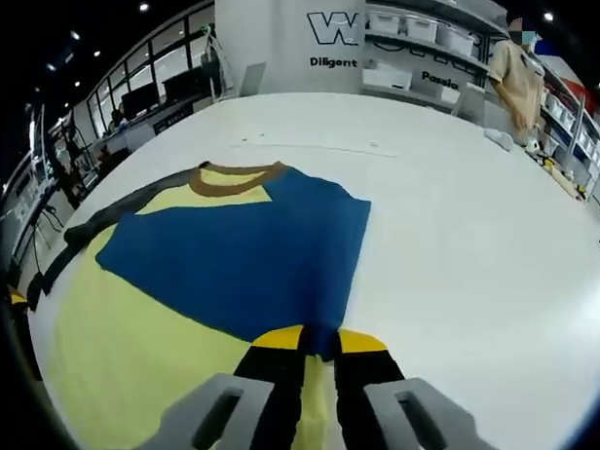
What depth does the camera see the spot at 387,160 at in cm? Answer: The camera's distance to the spot at 387,160 comes out to 27.0 cm.
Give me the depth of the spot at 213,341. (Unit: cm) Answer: Measured from the camera, the spot at 213,341 is 11.2 cm away.
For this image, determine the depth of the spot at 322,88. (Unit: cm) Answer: The spot at 322,88 appears at a camera distance of 199.9 cm.
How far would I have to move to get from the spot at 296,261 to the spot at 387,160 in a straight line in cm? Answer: Measured in 3D, the distance from the spot at 296,261 to the spot at 387,160 is 21.4 cm.
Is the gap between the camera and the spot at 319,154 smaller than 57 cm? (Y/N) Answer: Y
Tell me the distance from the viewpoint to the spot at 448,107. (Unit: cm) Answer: Relative to the camera, the spot at 448,107 sits at a depth of 129.2 cm.
